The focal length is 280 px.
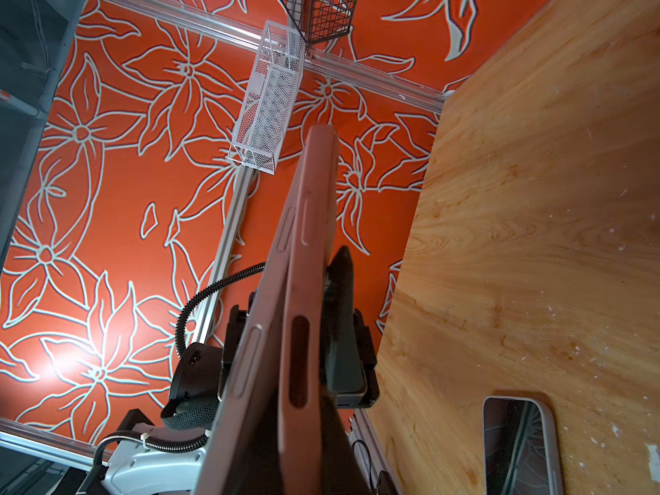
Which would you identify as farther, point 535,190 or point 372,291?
point 372,291

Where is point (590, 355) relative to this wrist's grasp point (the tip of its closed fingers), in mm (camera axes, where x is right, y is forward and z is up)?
(223, 159, -35)

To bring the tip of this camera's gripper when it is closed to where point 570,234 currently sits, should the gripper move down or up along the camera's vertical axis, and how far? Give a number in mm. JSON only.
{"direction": "up", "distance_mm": 61}

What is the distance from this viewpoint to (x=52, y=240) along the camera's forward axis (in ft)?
2.003

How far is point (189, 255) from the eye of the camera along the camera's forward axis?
65.6 cm

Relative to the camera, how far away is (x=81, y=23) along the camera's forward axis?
24.29 inches

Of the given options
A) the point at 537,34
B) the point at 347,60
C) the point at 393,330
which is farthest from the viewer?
the point at 347,60

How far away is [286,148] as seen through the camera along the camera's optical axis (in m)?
0.696

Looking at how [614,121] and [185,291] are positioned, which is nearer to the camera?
[614,121]

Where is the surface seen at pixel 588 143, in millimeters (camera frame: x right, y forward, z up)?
(259, 306, 99)

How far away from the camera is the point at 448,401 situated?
400mm

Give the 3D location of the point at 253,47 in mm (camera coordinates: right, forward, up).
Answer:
(-196, 675, 476)

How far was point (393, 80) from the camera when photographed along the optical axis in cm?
70.8

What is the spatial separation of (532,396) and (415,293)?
28.9cm

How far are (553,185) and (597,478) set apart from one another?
25.1 centimetres

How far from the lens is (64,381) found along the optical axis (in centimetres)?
61.7

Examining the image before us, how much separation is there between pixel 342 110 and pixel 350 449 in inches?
29.60

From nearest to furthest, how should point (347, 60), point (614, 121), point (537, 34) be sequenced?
point (614, 121), point (537, 34), point (347, 60)

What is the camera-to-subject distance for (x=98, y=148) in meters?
0.625

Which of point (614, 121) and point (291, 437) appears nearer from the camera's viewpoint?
point (291, 437)

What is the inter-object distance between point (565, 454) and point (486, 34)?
60.8cm

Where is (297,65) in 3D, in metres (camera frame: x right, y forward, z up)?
(-0.082, 0.662, 0.417)

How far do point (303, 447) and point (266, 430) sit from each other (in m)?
0.014

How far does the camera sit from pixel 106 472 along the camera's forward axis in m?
0.295

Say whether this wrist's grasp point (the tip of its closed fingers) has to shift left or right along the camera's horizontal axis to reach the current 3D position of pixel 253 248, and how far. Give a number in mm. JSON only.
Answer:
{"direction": "left", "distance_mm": 185}

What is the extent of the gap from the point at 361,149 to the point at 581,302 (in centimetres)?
55.4

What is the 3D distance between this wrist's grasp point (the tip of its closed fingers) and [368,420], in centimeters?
62.8
